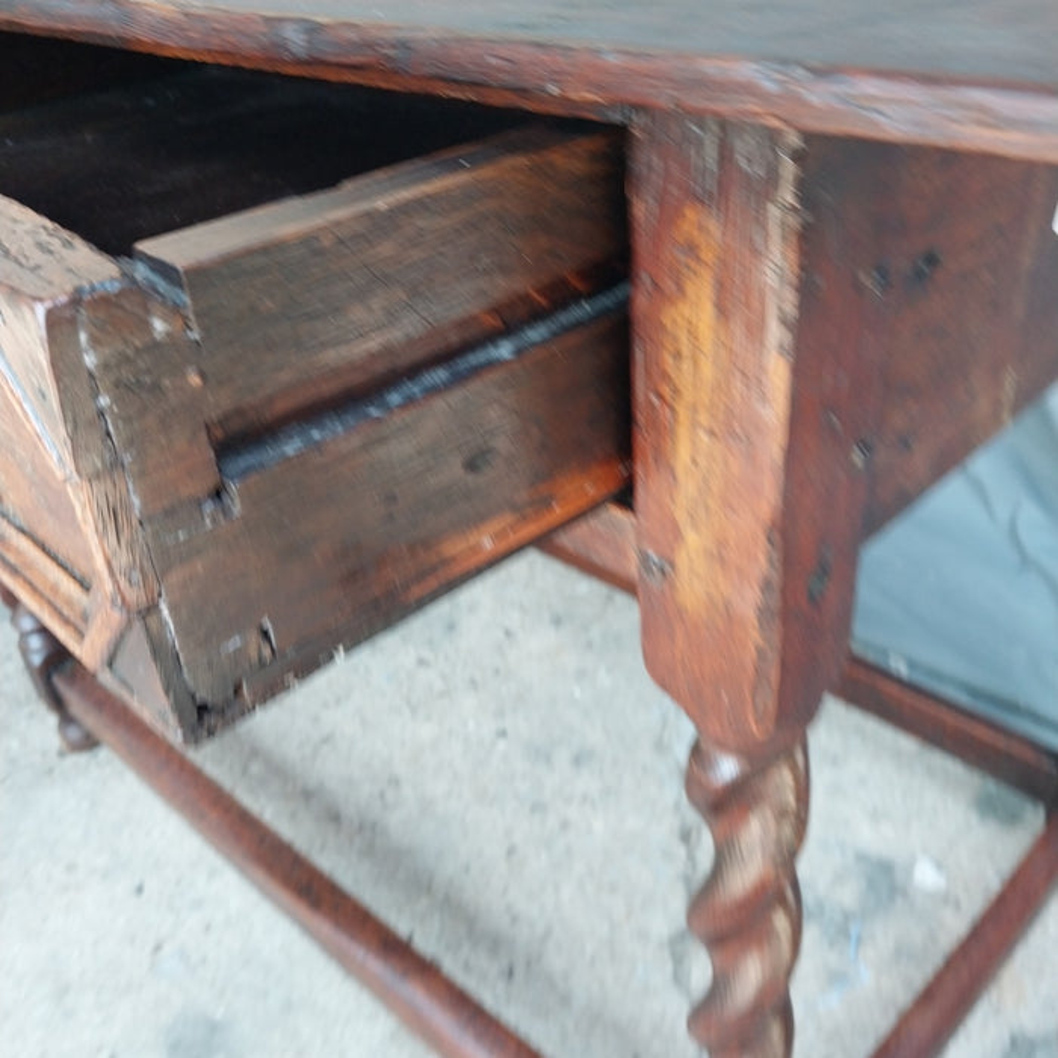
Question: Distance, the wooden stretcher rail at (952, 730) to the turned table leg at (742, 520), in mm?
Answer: 621 mm

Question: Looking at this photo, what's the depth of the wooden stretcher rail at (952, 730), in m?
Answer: 1.321 m

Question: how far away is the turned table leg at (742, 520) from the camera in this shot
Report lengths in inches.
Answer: 29.9 in

